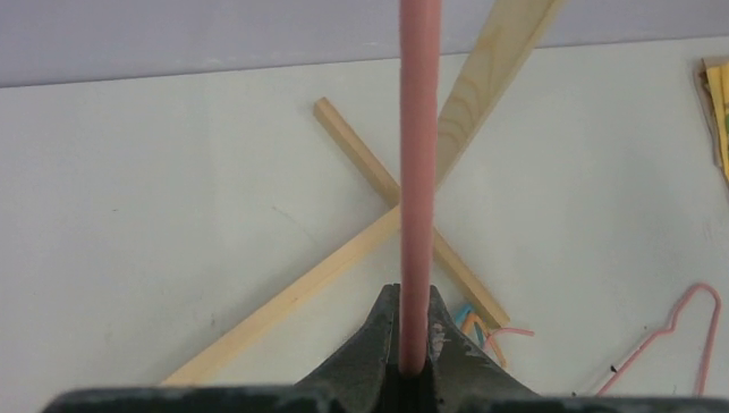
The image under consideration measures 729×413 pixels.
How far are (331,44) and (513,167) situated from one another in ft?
0.71

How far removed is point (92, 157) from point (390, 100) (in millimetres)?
276

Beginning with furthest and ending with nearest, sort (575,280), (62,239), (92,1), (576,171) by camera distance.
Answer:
(576,171) → (575,280) → (62,239) → (92,1)

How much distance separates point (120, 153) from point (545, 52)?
447 mm

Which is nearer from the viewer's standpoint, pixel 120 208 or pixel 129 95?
pixel 120 208

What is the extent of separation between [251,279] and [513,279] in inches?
9.47

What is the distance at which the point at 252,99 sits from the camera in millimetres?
490

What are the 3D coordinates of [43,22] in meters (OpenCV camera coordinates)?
(-0.246, -0.142, 0.414)

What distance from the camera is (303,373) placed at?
16.20 inches

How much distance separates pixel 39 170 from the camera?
0.45m

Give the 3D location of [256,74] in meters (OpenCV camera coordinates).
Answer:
(-0.103, -0.128, 0.499)

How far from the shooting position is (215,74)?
1.625ft

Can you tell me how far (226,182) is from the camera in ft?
1.51

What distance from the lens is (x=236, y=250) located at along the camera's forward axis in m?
0.44

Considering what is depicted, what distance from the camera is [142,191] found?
45.1cm

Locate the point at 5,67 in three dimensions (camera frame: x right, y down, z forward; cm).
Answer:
(-30.1, -11.6, 45.3)

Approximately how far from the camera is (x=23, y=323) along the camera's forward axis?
409 millimetres

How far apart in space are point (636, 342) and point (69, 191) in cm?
53.5

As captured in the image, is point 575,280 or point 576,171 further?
point 576,171

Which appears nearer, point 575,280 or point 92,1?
point 92,1

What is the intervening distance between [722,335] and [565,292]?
0.584 ft

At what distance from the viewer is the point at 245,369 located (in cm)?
40.9

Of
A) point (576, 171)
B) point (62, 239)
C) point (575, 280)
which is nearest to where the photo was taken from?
point (62, 239)
